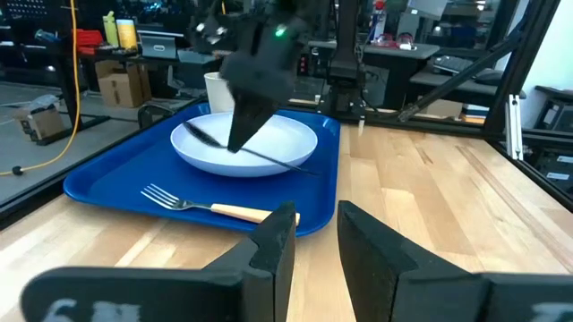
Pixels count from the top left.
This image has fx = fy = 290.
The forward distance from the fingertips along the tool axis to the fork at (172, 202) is 24cm.
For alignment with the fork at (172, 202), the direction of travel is left.
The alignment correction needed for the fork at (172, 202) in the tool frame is 16cm to the left and 12cm down.
